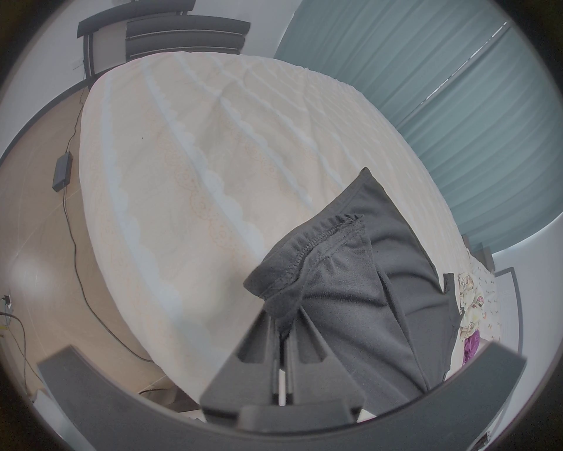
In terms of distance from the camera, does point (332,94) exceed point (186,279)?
yes
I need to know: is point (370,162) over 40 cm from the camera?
no
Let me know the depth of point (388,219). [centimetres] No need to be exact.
20 cm
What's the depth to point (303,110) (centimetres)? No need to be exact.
25 cm
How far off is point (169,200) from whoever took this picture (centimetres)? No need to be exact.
10 cm
